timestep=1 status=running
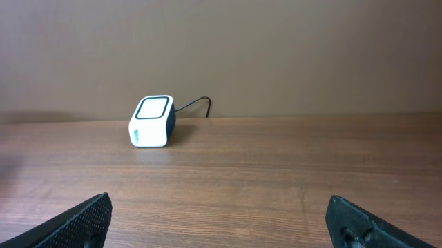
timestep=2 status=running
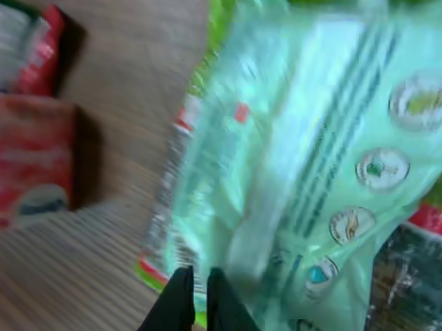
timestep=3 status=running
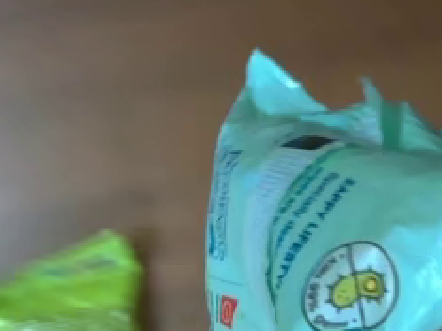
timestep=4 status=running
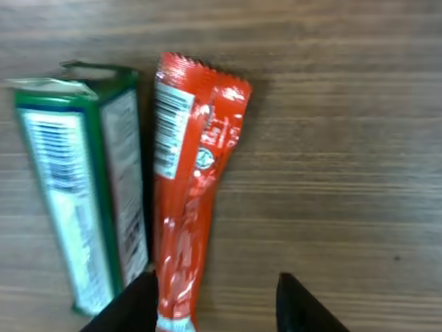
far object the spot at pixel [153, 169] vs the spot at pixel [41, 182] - The spot at pixel [153, 169].
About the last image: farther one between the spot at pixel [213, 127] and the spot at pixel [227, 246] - The spot at pixel [227, 246].
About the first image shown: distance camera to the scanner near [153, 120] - 50.8 cm.
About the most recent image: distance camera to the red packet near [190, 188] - 12.4 cm.
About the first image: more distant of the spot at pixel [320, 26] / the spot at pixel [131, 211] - The spot at pixel [320, 26].
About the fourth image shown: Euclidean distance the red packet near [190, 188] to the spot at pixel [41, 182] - 5.1 cm.
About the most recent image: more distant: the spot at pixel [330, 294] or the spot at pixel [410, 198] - The spot at pixel [330, 294].
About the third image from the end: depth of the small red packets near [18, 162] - 16.3 cm.
